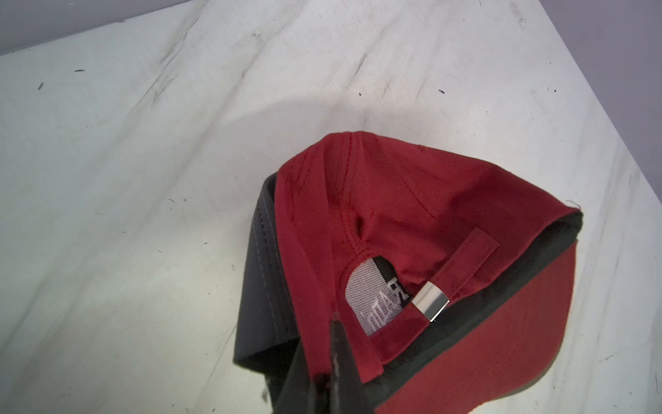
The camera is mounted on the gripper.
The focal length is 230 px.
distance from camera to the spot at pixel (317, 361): 7.2 centimetres
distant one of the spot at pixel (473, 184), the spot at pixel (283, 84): the spot at pixel (283, 84)
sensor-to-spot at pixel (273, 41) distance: 22.6 centimetres
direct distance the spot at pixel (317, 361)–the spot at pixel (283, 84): 21.7 centimetres
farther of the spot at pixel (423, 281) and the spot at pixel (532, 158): the spot at pixel (532, 158)
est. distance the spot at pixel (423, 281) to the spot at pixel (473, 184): 7.8 centimetres
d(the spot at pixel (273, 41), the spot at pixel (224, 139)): 10.6 centimetres
